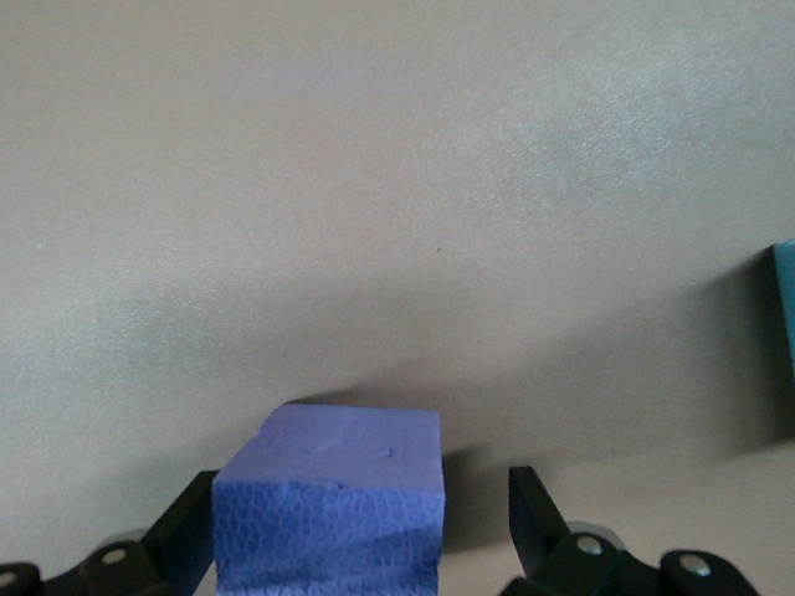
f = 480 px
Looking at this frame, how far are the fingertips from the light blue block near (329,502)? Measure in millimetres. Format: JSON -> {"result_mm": 48}
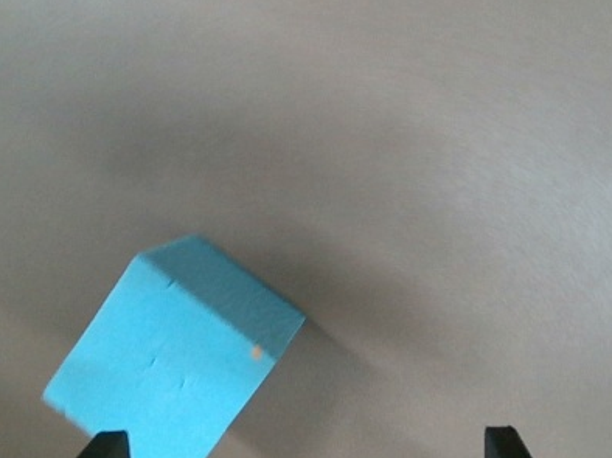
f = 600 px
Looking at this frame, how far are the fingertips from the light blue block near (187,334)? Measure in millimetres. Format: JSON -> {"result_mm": 57}
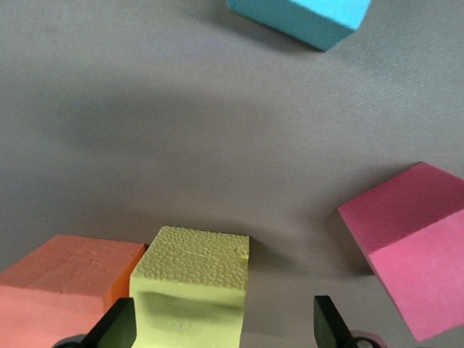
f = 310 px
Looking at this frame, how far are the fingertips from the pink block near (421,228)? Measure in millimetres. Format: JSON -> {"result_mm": 103}
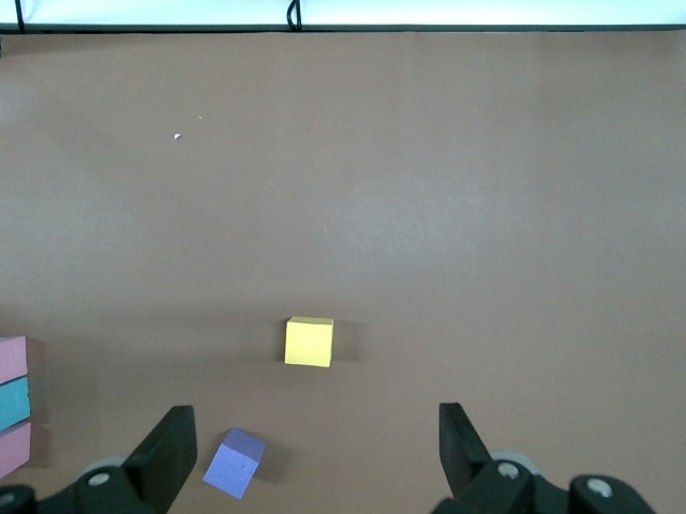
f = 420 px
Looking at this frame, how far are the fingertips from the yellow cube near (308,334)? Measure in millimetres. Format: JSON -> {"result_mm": 420}
